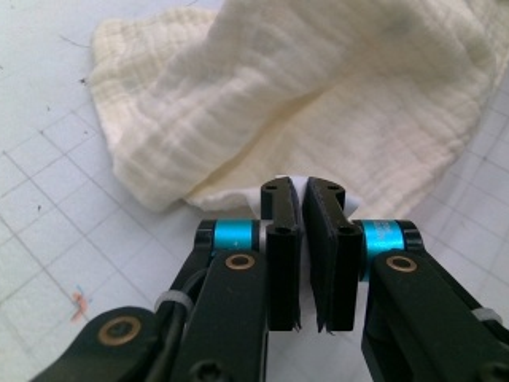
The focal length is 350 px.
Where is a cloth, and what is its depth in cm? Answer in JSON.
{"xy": [330, 89], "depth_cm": 14.1}
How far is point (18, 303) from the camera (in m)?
0.135
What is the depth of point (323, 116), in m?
0.144
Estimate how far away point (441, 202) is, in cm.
16.5
